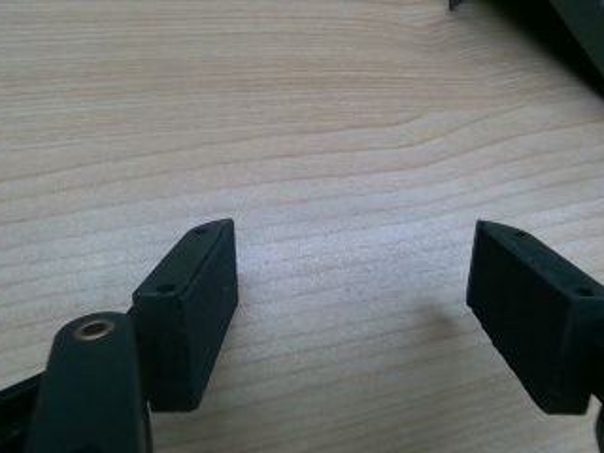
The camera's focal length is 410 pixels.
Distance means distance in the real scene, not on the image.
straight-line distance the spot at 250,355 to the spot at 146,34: 4.8 inches
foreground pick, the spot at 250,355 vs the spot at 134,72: the spot at 250,355
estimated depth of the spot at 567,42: 6.7 inches
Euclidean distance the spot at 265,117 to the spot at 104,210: 2.3 inches
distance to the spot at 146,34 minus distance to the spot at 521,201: 0.8 inches
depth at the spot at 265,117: 5.4 inches
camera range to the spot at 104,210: 4.6 inches
